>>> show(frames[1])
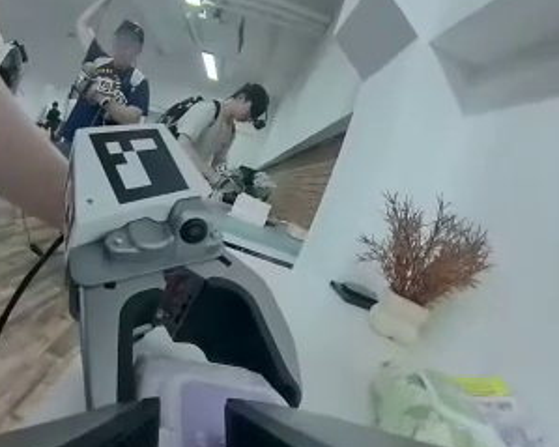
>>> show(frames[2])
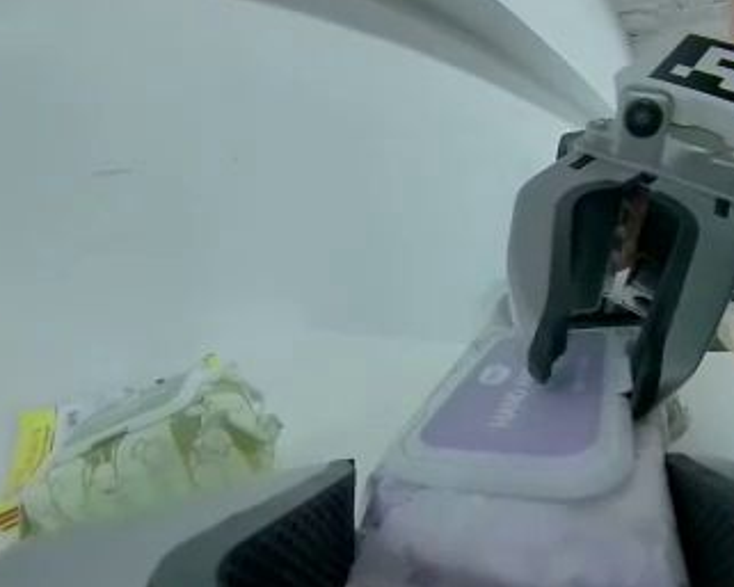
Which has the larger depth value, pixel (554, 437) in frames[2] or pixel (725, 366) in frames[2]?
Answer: Pixel (725, 366) in frames[2].
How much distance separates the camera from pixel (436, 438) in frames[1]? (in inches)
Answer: 6.6 in.
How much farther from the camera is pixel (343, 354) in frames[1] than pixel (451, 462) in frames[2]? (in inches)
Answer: 11.0 in.
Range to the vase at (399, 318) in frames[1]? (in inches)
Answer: 20.1 in.
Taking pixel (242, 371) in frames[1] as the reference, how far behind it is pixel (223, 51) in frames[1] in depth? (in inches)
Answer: 164.9 in.
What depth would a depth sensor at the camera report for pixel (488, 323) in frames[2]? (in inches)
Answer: 36.4 in.
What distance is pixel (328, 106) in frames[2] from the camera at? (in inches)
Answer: 24.4 in.
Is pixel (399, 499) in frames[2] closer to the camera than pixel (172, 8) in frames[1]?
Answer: Yes.
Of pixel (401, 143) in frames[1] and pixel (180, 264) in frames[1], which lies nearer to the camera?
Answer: Pixel (180, 264) in frames[1].
